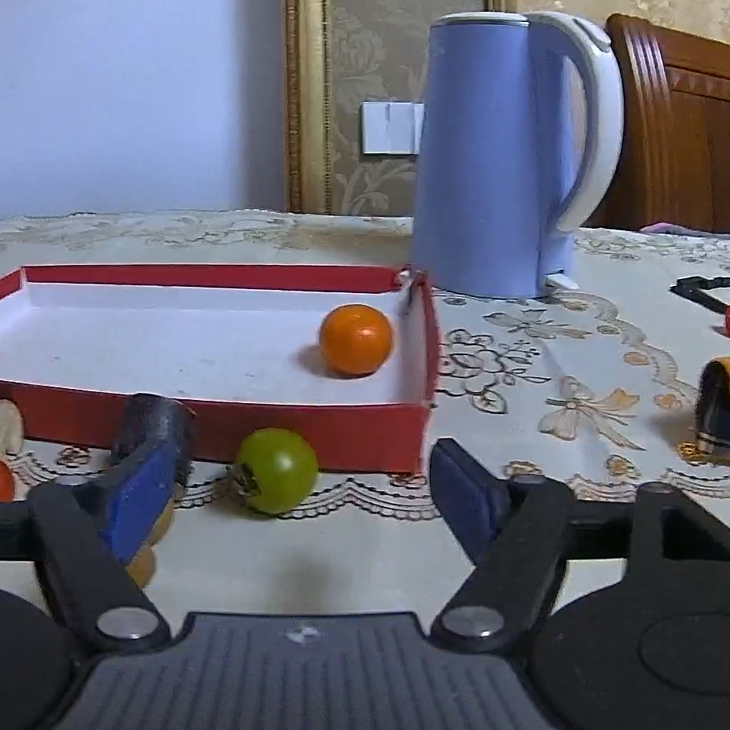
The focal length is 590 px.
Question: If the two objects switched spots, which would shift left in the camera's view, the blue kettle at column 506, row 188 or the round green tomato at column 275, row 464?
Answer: the blue kettle

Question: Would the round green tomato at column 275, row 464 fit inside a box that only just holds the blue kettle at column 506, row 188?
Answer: yes

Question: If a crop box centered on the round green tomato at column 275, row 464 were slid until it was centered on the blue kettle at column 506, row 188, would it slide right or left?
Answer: right

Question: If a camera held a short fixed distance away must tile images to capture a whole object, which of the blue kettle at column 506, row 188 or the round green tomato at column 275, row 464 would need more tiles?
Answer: the blue kettle

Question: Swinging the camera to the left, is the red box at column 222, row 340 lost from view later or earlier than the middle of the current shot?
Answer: later

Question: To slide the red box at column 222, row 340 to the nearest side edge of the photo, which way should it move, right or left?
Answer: left

